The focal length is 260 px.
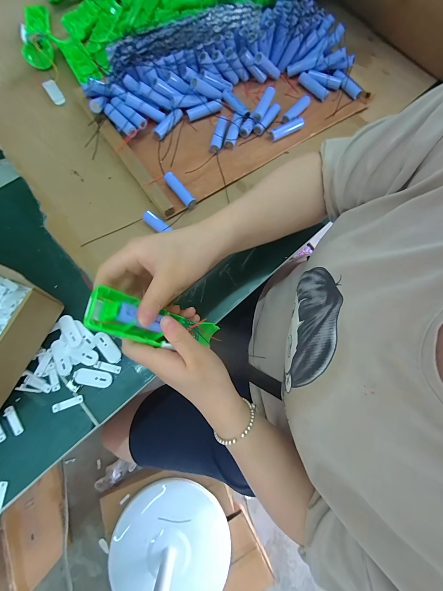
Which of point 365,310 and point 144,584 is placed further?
point 144,584

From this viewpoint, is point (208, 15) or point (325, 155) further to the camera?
point (208, 15)

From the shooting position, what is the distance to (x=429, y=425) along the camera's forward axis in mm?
174

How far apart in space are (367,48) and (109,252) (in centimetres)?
71.9

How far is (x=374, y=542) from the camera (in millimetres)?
186

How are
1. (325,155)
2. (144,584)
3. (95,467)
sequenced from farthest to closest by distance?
1. (95,467)
2. (144,584)
3. (325,155)

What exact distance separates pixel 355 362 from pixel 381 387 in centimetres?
2.8

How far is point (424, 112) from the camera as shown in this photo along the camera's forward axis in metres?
0.218

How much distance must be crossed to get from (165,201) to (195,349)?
251 mm

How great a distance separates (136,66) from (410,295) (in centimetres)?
51.4

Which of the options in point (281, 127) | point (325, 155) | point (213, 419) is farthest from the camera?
point (281, 127)

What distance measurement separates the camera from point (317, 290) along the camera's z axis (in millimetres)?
286

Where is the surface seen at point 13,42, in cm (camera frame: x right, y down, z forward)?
(-40.6, -49.3, 50.9)

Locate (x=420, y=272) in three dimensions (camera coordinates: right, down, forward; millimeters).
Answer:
(147, -17, 193)

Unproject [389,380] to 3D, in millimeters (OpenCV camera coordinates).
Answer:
(130, 65, 201)

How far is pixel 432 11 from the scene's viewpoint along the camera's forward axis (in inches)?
17.54

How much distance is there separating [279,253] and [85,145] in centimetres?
38.2

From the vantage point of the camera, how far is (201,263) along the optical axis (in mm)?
269

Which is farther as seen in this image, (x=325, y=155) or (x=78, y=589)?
(x=78, y=589)

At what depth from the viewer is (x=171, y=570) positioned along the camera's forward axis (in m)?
0.771

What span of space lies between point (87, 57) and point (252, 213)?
1.609 feet

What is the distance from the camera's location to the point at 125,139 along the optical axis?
1.419ft

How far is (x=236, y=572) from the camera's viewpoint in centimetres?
82.4
